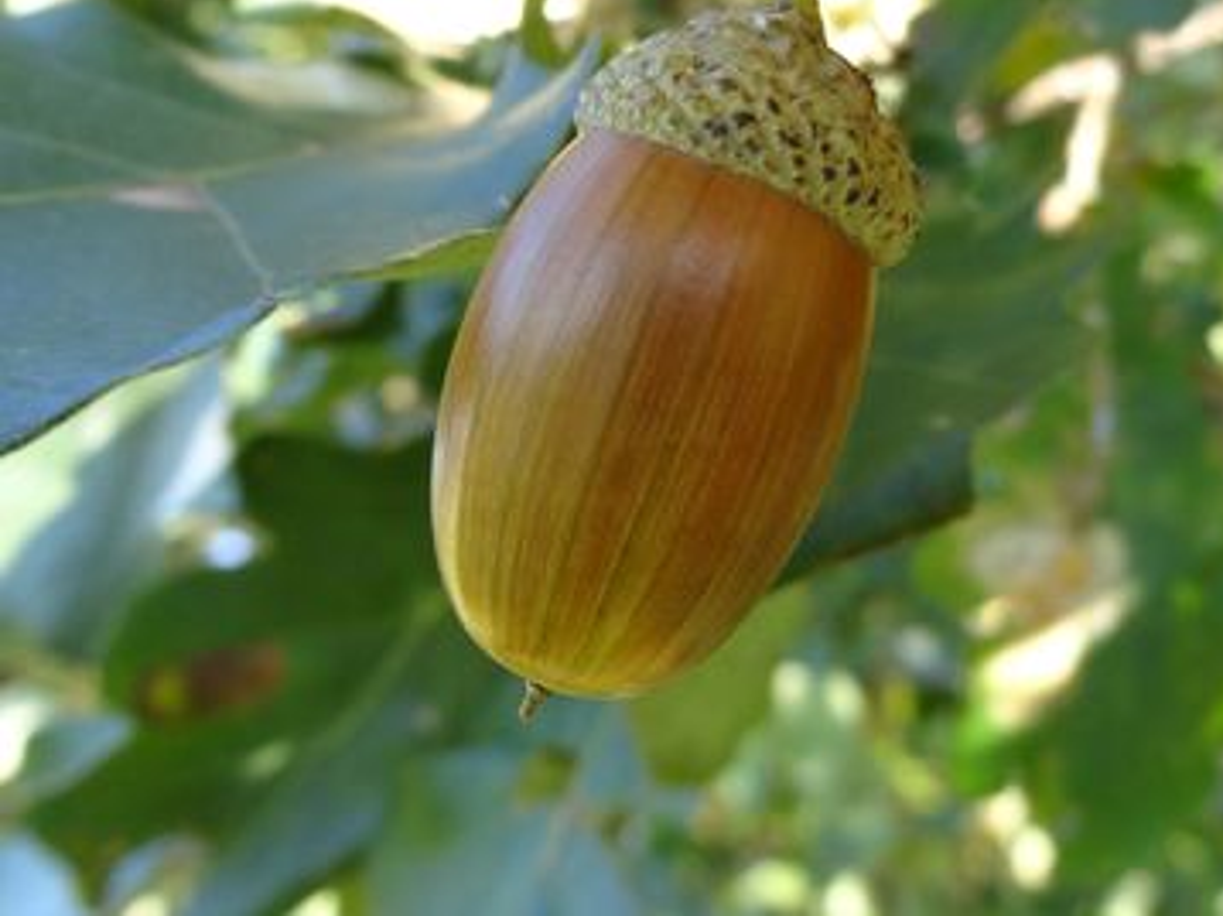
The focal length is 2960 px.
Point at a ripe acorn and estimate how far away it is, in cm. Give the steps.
Position in the image: (667, 353)
Edges: (531, 688), (797, 18)
Apparent size = sqrt((797 - 531)**2 + (688 - 18)**2) = 721 px
Real size ~ 3.0 cm
Depth = focal length * real size / apparent size = 2960 * 3.0 / 721 = 12.3 cm
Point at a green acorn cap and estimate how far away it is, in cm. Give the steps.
Position in the image: (766, 117)
Edges: (630, 49), (917, 193)
Apparent size = sqrt((917 - 630)**2 + (193 - 49)**2) = 321 px
Real size ~ 1.4 cm
Depth = focal length * real size / apparent size = 2960 * 1.4 / 321 = 12.9 cm
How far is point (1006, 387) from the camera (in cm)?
15.0
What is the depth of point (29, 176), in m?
0.14
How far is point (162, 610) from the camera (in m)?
0.19
